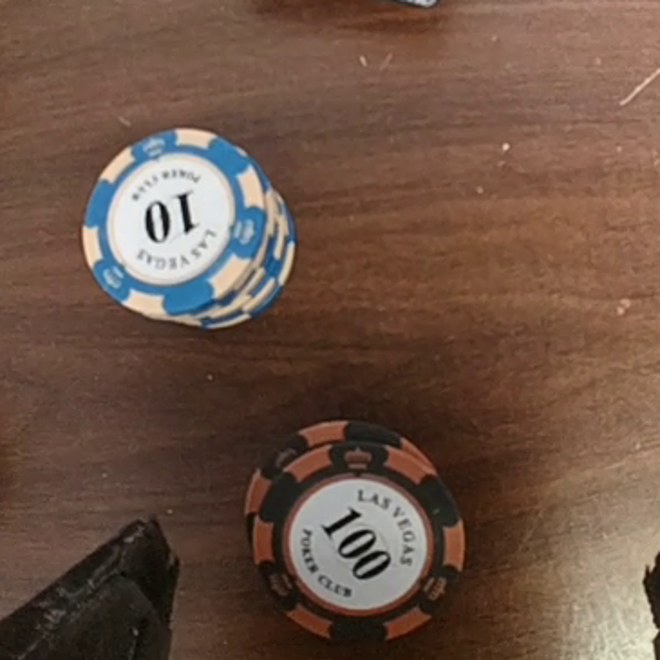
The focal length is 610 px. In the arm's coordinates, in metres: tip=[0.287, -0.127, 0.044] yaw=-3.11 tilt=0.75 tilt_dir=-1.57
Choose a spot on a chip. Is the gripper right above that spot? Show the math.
Chip: pixel (358, 532)
Spot straight below the gripper: (408, 555)
Offset right in the picture ~ -0.009 m
Offset up in the picture ~ 0.004 m
Picture right, in the arm's axes = (cos(yaw), sin(yaw)) = (cos(-3.11), sin(-3.11)) = (-1.000, -0.032)
Picture up, in the arm's axes = (-sin(yaw), cos(yaw)) = (0.032, -1.000)
Move = offset right * picture right + offset up * picture up = -0.009 * (-1.000, -0.032) + 0.004 * (0.032, -1.000) = (0.009, -0.004) m
Goal = tip + move = (0.287, -0.127) + (0.009, -0.004) = (0.296, -0.131) m
Distance to move = sqrt(0.009**2 + (-0.004)**2) = 0.010 m
Lined up (within 0.02 m)? 0.010 < 0.02, so yes
